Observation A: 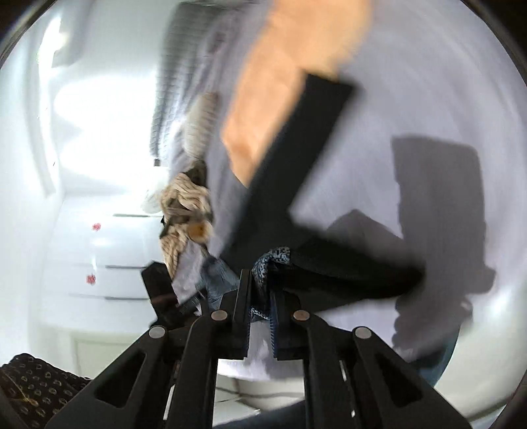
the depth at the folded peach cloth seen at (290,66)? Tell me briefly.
Approximately 29.5 cm.
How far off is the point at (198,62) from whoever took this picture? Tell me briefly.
That's 101.4 cm.
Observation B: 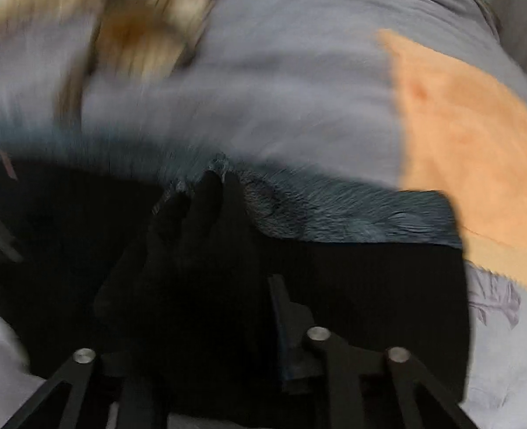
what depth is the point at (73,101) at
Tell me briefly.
About 21.1 cm.
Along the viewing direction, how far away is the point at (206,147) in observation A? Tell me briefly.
Maybe 88.4 cm.
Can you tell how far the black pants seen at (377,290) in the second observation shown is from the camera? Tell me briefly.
That's 15.3 cm.
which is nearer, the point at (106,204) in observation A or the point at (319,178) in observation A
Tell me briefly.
Pretty sure it's the point at (319,178) in observation A.
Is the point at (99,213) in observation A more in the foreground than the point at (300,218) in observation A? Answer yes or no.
no
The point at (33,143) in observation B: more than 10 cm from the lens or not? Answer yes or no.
yes
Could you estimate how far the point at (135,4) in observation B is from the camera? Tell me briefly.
Maybe 19.0 cm.
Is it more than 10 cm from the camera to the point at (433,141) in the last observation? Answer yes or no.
yes
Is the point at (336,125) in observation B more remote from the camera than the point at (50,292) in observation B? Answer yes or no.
yes
